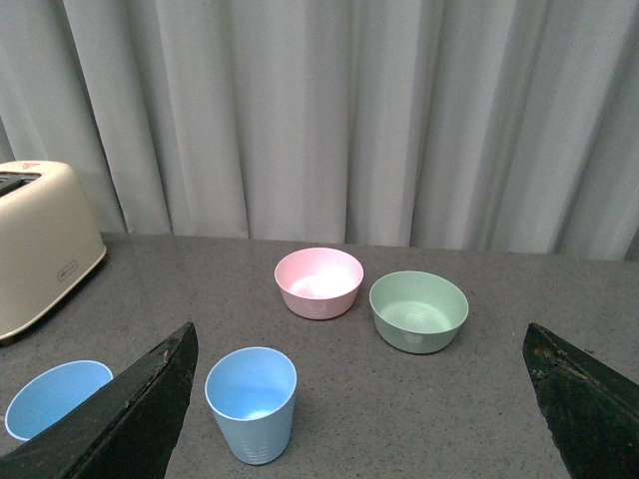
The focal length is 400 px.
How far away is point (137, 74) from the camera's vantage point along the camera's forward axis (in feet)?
1.90

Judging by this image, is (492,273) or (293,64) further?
(492,273)

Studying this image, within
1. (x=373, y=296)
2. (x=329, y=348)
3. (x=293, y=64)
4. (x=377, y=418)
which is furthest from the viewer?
(x=293, y=64)

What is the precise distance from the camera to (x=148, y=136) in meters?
0.62

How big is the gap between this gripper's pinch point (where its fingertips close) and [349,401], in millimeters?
341

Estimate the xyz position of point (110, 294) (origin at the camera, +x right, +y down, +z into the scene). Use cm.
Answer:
(-30.2, 7.3, 56.9)

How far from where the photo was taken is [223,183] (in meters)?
0.65

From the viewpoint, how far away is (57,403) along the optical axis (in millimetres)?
345

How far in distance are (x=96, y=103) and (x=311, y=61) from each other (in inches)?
12.38

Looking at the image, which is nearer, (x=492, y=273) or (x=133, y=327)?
(x=133, y=327)

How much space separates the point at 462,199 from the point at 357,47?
0.939 ft

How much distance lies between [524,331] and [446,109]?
337 mm

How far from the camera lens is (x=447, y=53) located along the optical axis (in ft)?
1.83

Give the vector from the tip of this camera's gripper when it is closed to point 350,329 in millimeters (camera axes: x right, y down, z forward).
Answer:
(31, 86, 402)

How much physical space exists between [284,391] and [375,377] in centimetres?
11.5

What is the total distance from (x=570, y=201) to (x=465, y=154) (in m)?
0.19

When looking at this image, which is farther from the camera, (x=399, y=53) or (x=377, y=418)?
(x=399, y=53)

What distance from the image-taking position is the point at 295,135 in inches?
23.40

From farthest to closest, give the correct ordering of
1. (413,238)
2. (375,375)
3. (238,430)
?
1. (413,238)
2. (375,375)
3. (238,430)

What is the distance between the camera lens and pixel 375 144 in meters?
0.61

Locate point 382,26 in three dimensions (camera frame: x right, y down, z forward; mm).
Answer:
(84, -292, 528)

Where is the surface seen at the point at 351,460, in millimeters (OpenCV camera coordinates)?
(29, 196, 357)

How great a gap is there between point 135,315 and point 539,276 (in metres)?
0.59

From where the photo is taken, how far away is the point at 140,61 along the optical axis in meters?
0.58

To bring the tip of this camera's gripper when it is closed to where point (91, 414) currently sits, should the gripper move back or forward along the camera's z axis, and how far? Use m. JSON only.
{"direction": "back", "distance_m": 0.033}

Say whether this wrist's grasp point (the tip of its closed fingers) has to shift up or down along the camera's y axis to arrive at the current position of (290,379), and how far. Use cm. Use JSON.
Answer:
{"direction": "down", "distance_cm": 9.9}

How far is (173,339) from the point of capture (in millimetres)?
89
